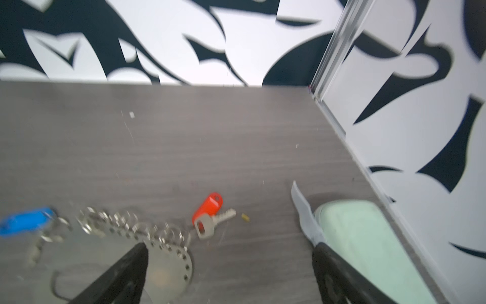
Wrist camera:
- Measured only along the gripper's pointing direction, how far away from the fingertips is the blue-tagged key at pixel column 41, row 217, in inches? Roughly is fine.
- roughly 3 in
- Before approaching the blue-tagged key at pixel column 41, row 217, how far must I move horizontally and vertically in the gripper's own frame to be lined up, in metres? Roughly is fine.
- left 0.22 m, then down 0.06 m
